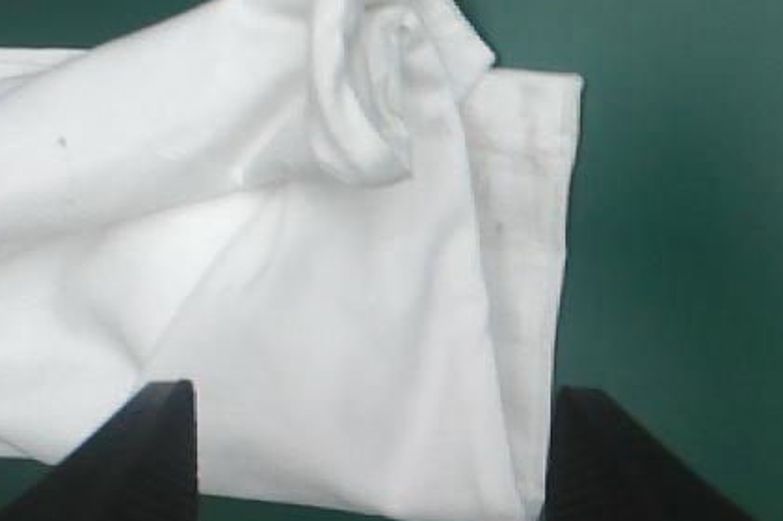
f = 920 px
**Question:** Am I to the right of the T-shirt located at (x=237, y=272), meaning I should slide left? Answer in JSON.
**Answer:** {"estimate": true}

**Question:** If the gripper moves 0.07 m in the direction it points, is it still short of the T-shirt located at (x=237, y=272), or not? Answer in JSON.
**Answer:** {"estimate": true}

